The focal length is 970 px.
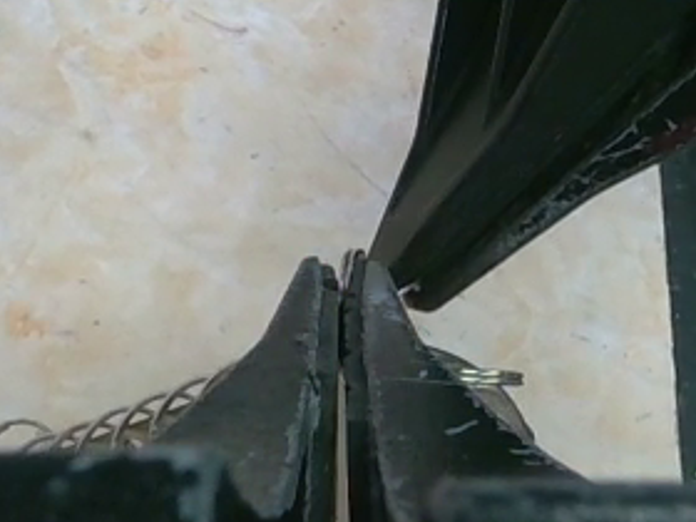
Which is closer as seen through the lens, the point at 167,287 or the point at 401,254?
the point at 401,254

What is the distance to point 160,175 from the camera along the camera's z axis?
1.134 feet

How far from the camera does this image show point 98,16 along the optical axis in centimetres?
39.4

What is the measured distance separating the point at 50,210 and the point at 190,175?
0.05 metres

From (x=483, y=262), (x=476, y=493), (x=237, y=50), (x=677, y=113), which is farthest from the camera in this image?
(x=237, y=50)

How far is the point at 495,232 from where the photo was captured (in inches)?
6.42

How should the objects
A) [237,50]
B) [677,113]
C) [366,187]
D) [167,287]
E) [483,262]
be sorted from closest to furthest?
[677,113] < [483,262] < [167,287] < [366,187] < [237,50]

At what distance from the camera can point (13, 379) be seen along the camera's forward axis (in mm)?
289

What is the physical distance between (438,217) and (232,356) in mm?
155

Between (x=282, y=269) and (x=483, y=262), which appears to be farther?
(x=282, y=269)

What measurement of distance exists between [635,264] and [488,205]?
0.21 metres

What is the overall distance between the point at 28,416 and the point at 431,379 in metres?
0.21

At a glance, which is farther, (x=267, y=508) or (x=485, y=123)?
(x=485, y=123)

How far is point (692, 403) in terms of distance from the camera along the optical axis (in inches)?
13.38

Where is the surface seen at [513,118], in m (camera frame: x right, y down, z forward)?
(0.026, -0.022, 0.150)

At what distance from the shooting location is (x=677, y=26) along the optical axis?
0.450 feet

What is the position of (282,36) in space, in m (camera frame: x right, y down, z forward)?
(-0.028, -0.095, 0.403)

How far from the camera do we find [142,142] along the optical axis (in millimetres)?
354

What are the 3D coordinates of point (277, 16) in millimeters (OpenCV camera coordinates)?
(-31, -106, 412)

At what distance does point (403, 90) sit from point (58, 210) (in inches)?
5.79

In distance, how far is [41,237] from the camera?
0.32 m

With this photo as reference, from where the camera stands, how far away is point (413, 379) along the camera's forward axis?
0.10m

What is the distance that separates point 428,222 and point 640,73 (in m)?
0.04
